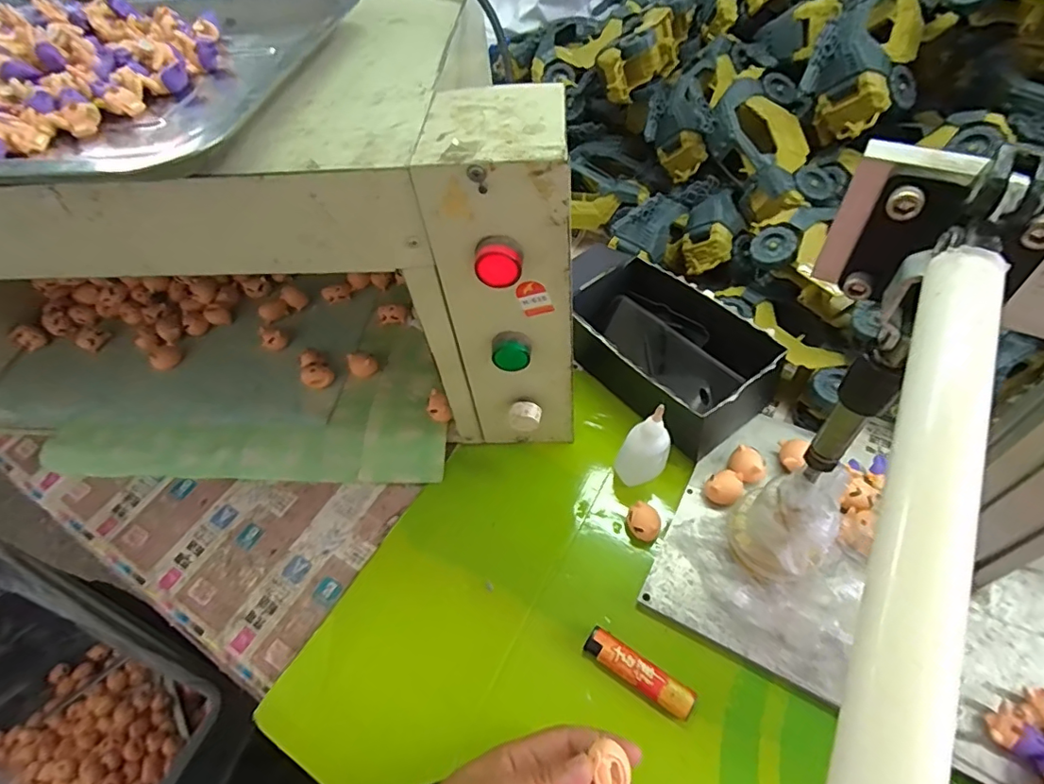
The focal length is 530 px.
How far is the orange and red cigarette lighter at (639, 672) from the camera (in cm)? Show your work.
Edges: (587, 637), (691, 711)
Actual size ≈ 9.1 cm
Size in pixels = √((691 - 587)² + (711 - 637)²) = 128 px
Distance from the camera = focal length × actual size / size in pixels = 530 × 9.1 / 128 = 37.7 cm
